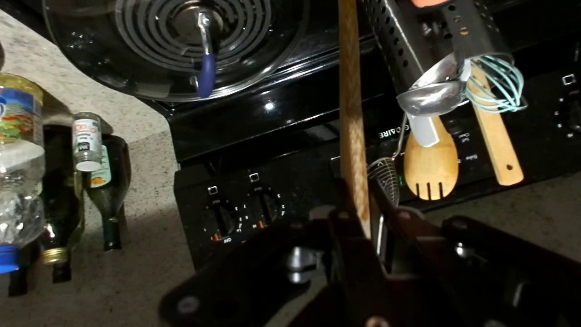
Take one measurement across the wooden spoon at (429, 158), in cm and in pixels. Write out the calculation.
Actual span ≈ 5.9 cm
Edges: (404, 158), (457, 158)
Span in the image = 457 − 404 = 53 px
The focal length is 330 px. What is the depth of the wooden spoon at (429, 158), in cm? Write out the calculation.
Distance from the camera = focal length × actual span / span in the image = 330 × 5.9 / 53 = 36.7 cm
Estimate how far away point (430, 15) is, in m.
0.343
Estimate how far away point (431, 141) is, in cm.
34.8
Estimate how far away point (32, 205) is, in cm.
45.8
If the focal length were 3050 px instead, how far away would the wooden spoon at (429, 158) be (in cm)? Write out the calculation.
Distance from the camera = focal length × actual span / span in the image = 3050 × 5.9 / 53 = 339.5 cm
